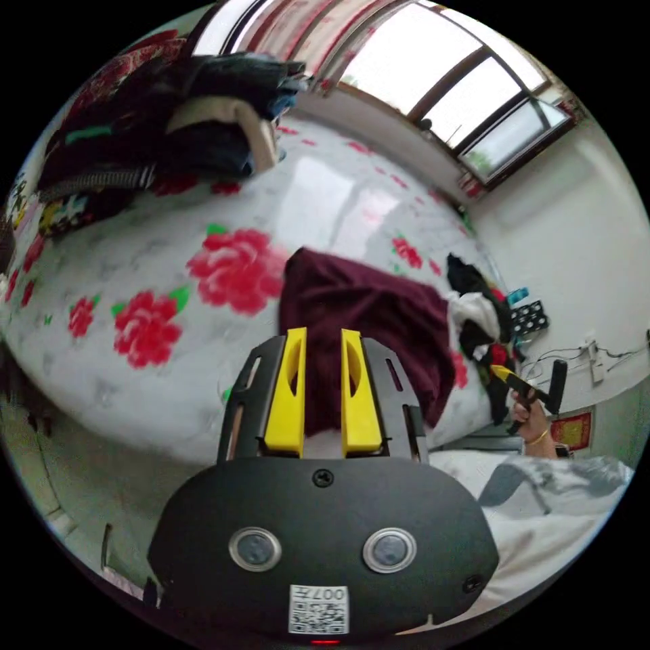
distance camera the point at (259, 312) 35.8 cm
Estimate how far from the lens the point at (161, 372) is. 24.7 cm
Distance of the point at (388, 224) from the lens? 71.1 cm
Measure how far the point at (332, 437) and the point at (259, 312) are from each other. 28.1 cm
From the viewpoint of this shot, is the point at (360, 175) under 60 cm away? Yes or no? no
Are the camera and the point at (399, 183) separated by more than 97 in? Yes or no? no
